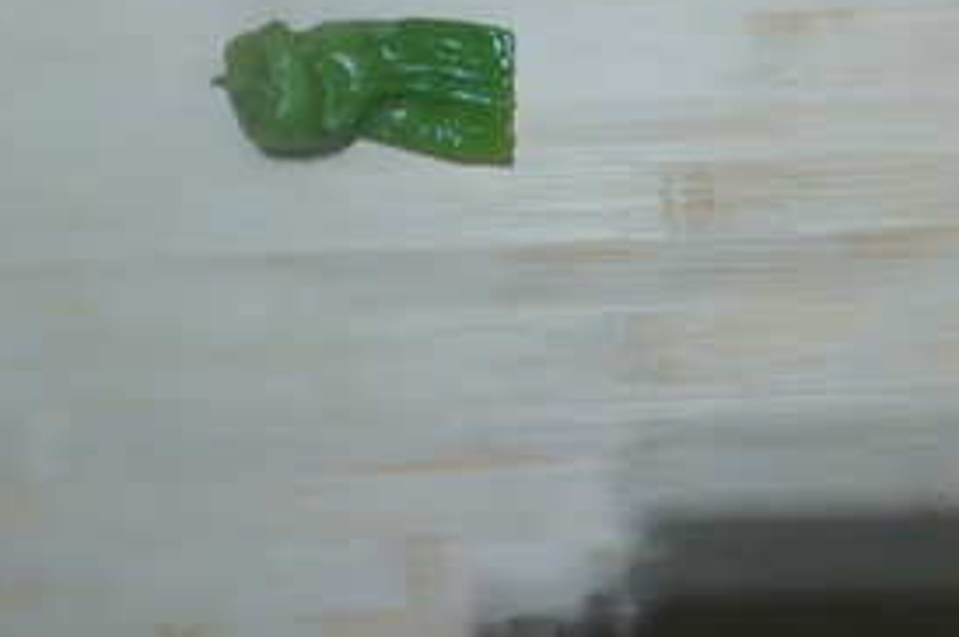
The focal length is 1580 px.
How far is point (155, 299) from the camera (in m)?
0.41
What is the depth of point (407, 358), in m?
0.41
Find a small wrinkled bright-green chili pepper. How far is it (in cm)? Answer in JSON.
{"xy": [404, 85], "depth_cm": 39.9}
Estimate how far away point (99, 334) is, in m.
0.41
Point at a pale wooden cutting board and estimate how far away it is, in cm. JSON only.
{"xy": [278, 418], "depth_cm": 41.3}
